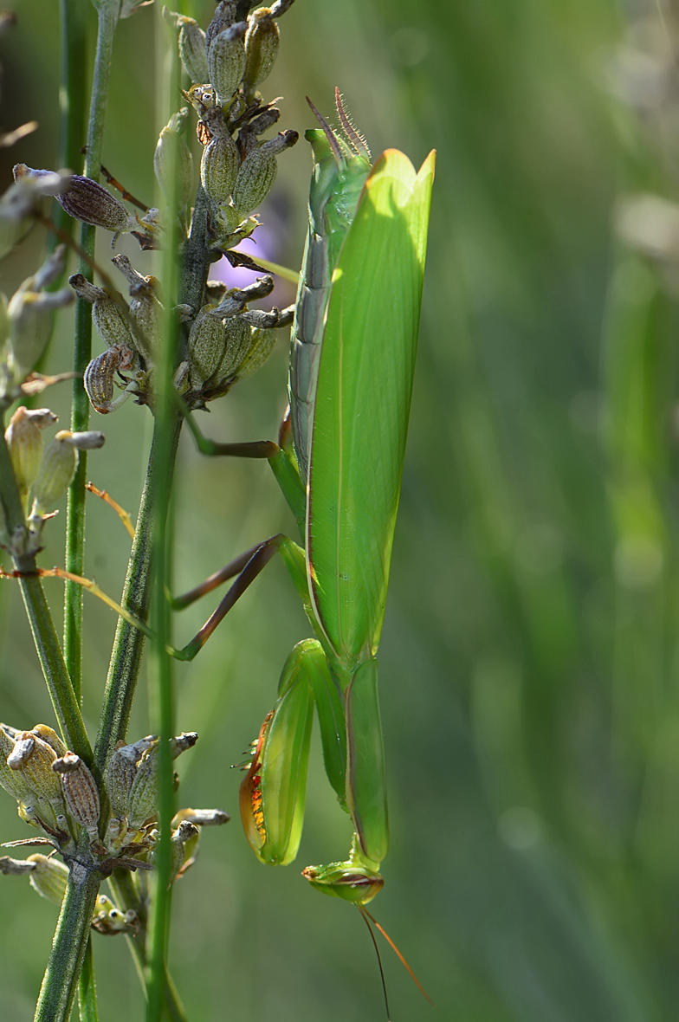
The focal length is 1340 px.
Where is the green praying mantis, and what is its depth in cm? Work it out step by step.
Pixel: (338, 501)
Edges: (307, 875), (338, 96)
Size in the image = √((338 - 307)² + (875 - 96)²) = 780 px
Physical size ≈ 7.7 cm
Depth = focal length × physical size / size in the image = 1340 × 7.7 / 780 = 13.2 cm
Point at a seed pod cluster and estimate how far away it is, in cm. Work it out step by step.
Pixel: (229, 341)
Edges: (190, 403), (272, 279)
Size in the image = √((272 - 190)² + (403 - 279)²) = 149 px
Physical size ≈ 1.1 cm
Depth = focal length × physical size / size in the image = 1340 × 1.1 / 149 = 9.9 cm
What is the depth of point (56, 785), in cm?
9.6
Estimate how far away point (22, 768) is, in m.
0.09
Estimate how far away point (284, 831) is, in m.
0.13
